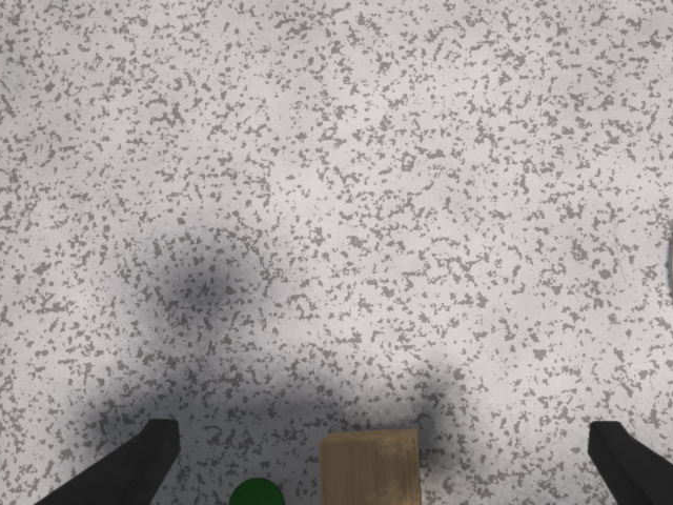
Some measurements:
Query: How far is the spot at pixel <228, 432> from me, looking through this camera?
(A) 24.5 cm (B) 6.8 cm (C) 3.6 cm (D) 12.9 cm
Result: (A)
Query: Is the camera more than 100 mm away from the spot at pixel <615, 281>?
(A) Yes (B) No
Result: (A)
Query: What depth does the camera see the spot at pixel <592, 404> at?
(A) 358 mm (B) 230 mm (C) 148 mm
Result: (B)
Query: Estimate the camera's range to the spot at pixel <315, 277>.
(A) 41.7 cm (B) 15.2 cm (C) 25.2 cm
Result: (C)
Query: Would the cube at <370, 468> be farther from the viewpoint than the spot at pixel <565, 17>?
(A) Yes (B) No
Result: (B)
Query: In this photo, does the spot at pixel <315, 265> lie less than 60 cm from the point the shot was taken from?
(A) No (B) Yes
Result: (B)
